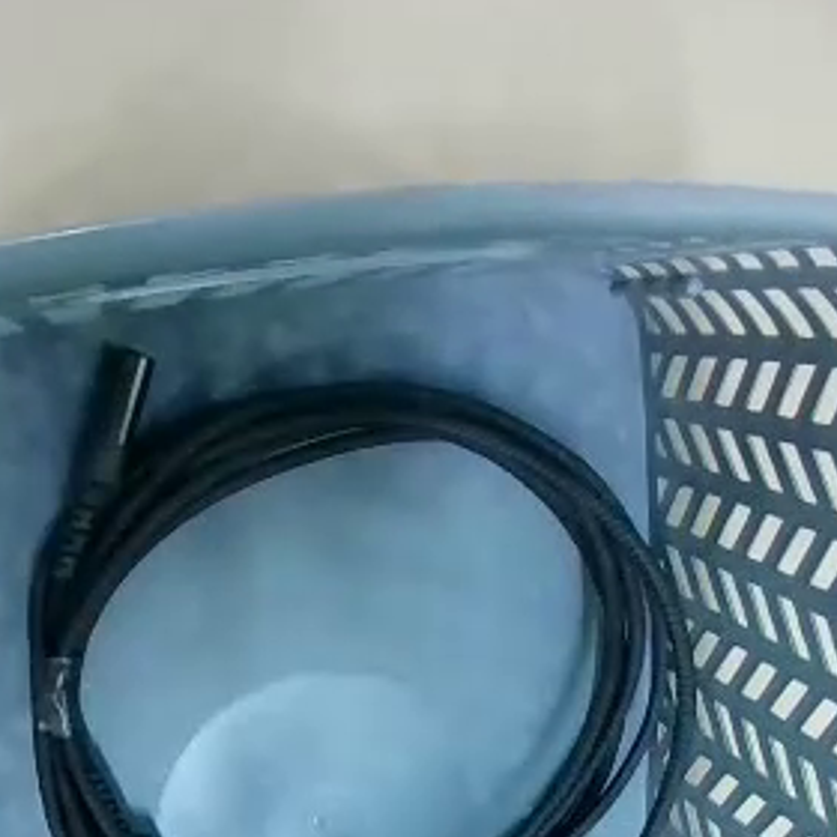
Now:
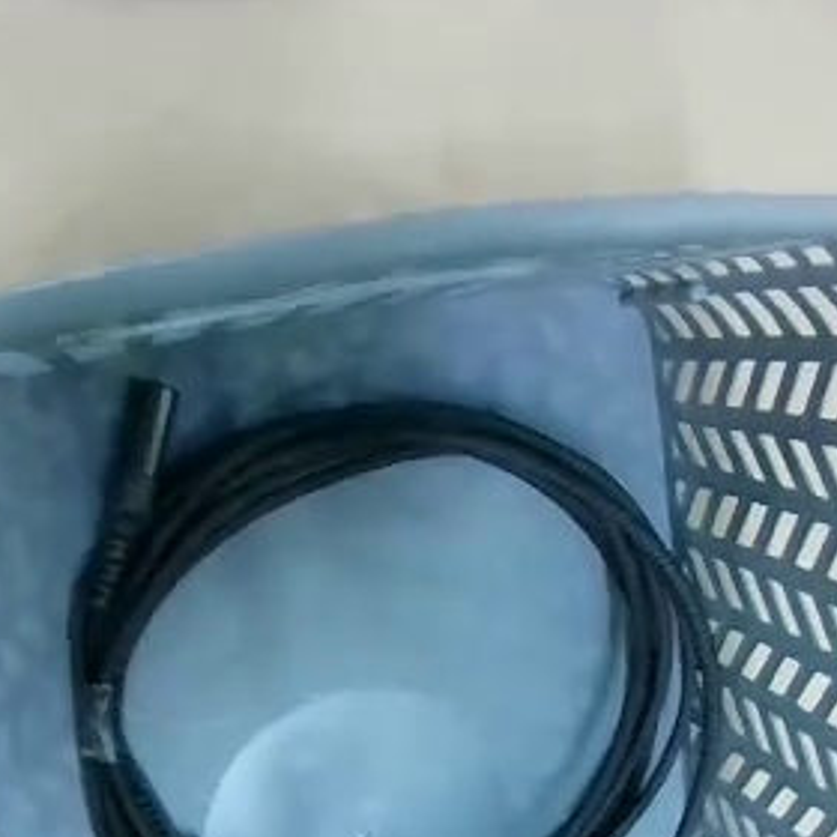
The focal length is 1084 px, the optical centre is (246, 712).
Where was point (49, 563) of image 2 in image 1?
[11, 530]
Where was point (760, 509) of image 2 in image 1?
[744, 511]
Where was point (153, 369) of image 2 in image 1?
[129, 336]
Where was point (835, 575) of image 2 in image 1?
[819, 582]
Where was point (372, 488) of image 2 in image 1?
[347, 468]
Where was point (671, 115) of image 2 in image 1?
[674, 106]
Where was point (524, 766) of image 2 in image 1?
[488, 759]
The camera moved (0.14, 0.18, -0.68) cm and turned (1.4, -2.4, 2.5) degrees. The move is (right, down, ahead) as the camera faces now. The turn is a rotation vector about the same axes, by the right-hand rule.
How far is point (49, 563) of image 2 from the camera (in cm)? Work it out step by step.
Same point in image 1: (11, 530)
Lens distortion: small
Corrected for the turn = (11, 530) rotated by (-1.4, 2.4, -2.5) degrees = (52, 568)
Shift in y = 568 − 563 = 5 px, too small to triangulate
Depth ≈ 26.2 cm
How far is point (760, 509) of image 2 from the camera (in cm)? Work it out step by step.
Same point in image 1: (744, 511)
Lens distortion: too large to triangulate
Depth ≈ 23.0 cm
